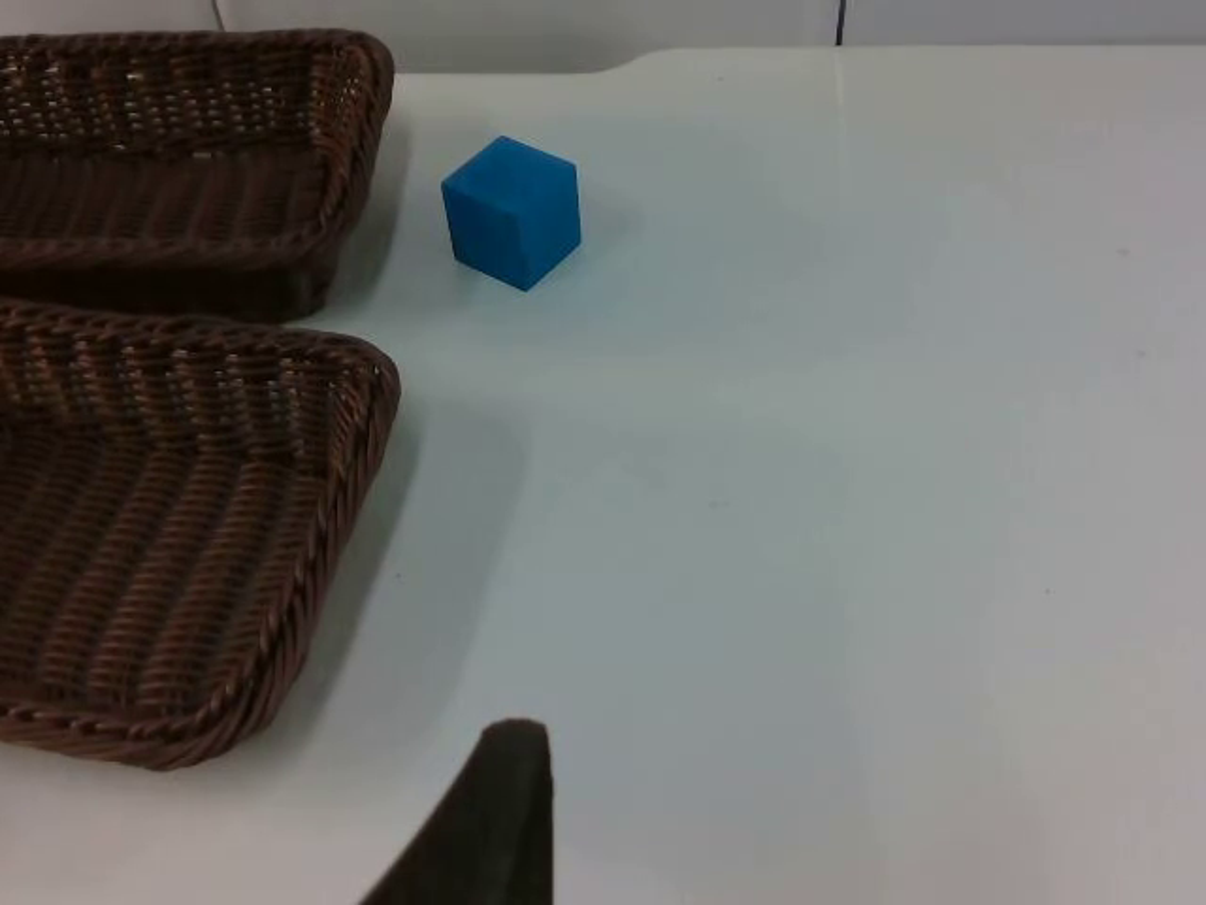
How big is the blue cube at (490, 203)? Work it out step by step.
Actual size ≈ 7.7 cm
Endpoints: (441, 184), (579, 239)
Size in the image = √((579 - 441)² + (239 - 184)²) = 149 px
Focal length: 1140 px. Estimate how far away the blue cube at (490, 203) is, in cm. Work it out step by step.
Distance from the camera = focal length × actual size / size in the image = 1140 × 7.7 / 149 = 58.9 cm
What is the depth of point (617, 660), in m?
0.443
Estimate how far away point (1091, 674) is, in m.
0.428
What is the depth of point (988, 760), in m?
0.408
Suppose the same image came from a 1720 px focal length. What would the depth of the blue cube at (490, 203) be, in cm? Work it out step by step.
Distance from the camera = focal length × actual size / size in the image = 1720 × 7.7 / 149 = 88.9 cm
